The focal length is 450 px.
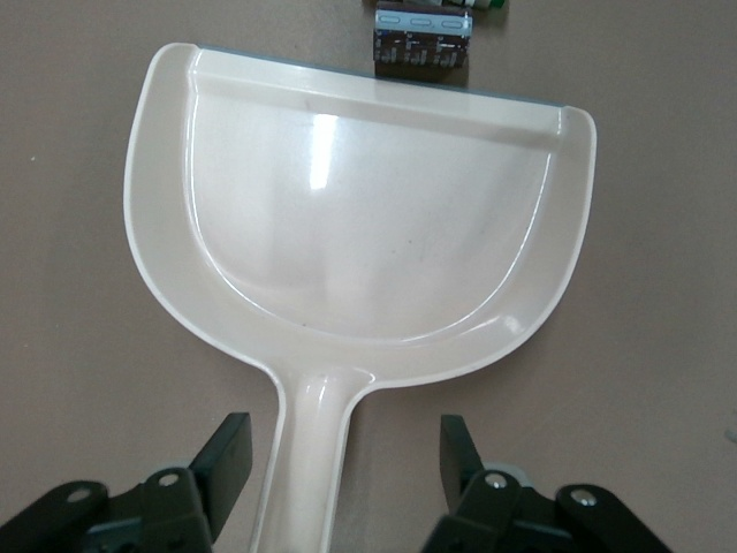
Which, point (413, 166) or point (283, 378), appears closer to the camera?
point (283, 378)

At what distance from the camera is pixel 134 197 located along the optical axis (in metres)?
0.206

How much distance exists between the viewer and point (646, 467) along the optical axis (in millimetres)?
249

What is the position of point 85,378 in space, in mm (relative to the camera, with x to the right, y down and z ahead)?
(-162, 55, 250)

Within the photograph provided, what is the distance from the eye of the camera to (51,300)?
9.93 inches

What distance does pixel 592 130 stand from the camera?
233 mm

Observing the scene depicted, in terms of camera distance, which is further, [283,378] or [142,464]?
[142,464]

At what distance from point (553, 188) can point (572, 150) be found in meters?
0.022

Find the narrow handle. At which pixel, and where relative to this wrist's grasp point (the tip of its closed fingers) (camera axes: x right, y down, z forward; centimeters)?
(310, 460), offset (-1.4, 0.9, 1.3)

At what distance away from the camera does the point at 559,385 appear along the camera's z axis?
25.1 cm

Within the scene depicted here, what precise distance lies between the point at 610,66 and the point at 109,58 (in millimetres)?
293

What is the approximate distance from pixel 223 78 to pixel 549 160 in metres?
0.189

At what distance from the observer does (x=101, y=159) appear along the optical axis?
256mm

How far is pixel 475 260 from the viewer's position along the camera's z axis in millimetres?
248

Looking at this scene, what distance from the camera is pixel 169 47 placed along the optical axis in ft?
0.767

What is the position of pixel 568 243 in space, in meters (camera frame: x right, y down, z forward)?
(0.095, -0.018, 0.216)

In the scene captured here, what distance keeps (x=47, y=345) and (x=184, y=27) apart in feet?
0.656

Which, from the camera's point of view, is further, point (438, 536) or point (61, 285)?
point (61, 285)
